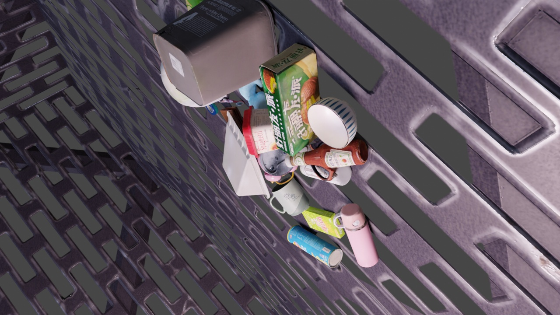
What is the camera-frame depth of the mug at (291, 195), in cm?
129.1
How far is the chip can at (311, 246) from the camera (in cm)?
141.5
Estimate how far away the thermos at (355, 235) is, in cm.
112.2
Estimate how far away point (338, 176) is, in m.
1.03
